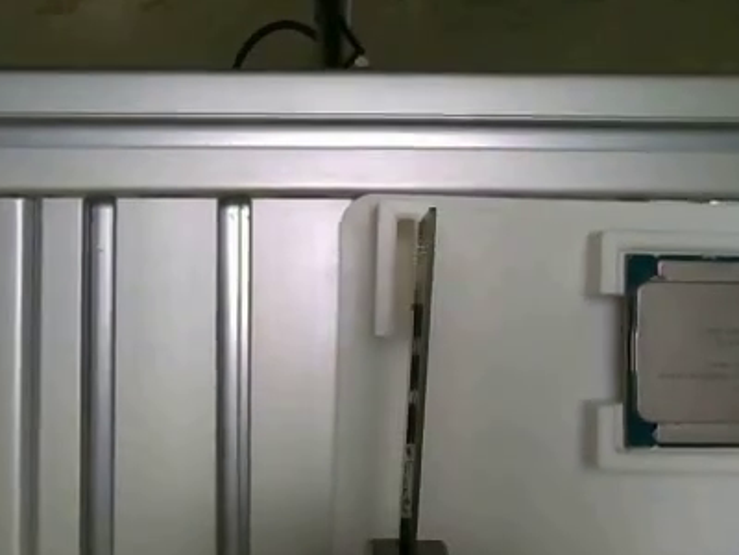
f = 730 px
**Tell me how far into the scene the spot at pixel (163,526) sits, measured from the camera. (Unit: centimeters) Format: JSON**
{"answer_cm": 20.8}

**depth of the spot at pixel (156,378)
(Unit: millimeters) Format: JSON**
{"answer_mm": 210}

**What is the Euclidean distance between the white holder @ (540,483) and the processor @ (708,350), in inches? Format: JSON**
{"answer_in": 2.3}

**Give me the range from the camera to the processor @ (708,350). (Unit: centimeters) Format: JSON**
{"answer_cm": 19.5}

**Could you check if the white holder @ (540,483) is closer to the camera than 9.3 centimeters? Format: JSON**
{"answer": false}

